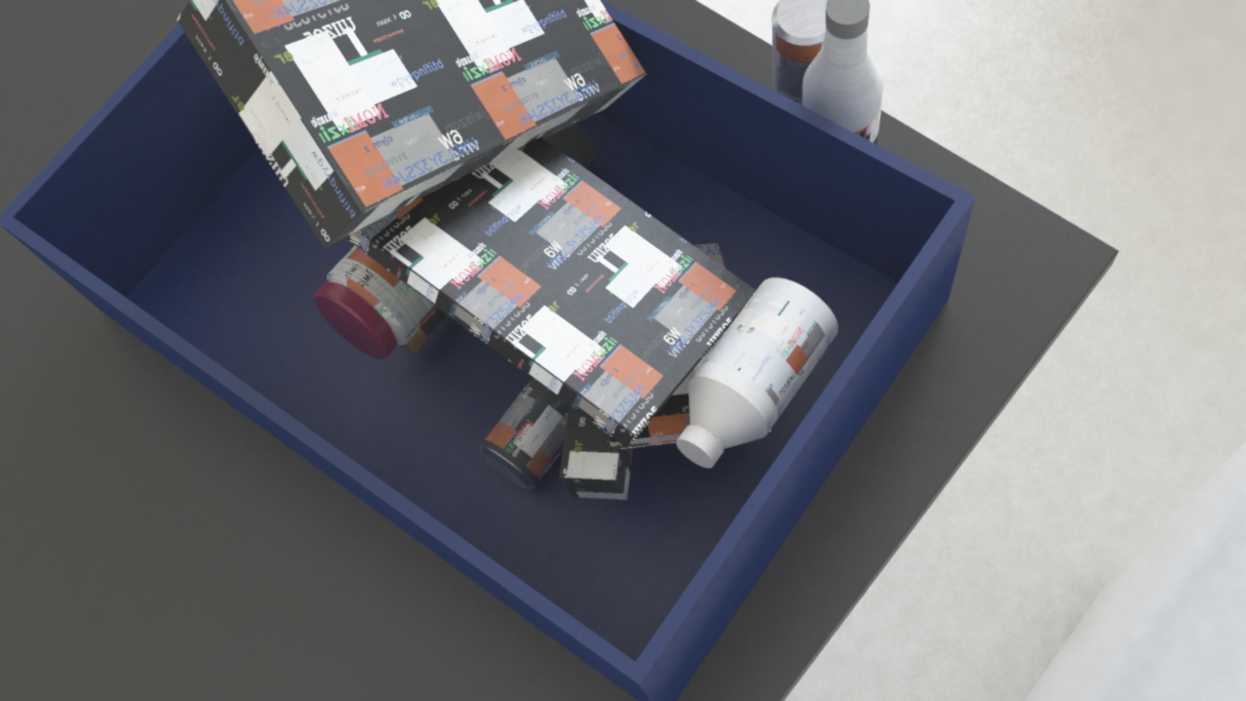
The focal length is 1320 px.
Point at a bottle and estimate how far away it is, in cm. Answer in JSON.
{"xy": [755, 369], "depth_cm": 89.1}
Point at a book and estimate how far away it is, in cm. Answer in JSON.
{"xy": [564, 281], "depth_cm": 89.8}
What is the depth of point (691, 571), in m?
1.000
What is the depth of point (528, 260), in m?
0.900
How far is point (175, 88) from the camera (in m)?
1.068
